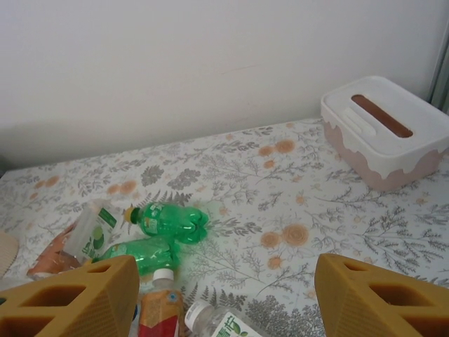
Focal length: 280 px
Compared with panning left, does panning the camera right carry less or more chance of the tissue box at (387, 133) blocking the middle of the view?
1) less 2) more
=> 2
To back off from the lime-labelled bottle at (181, 222), should the gripper head right or left in the camera's view?
1) right 2) left
=> 1
